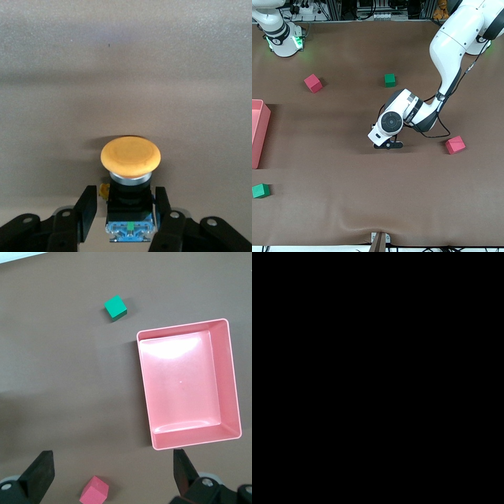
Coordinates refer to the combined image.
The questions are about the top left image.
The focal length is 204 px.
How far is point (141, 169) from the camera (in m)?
0.126
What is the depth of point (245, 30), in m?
0.119
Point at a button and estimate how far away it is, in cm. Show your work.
Location: (129, 157)
Edges: (100, 157), (160, 157)
Apparent size = 160 − 100 = 60 px
True size ≈ 3.9 cm
Depth = focal length × true size ÷ apparent size = 204 × 3.9 ÷ 60 = 13.3 cm
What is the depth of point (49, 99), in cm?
13.2
